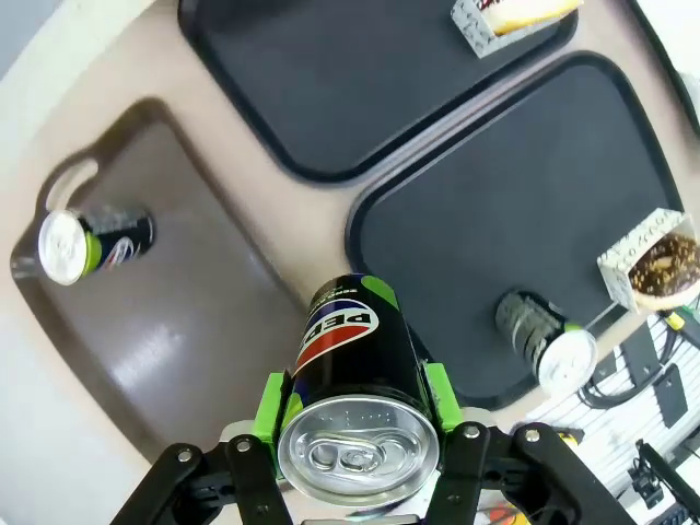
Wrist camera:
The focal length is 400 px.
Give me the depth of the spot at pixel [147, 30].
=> Approximately 30.5cm
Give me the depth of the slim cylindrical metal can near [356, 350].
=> Approximately 15.4cm
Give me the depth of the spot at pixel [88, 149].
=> Approximately 31.3cm
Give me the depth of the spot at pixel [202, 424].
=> Approximately 40.5cm
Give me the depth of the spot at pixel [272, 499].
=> Approximately 9.7cm
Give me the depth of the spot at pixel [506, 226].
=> Approximately 34.8cm
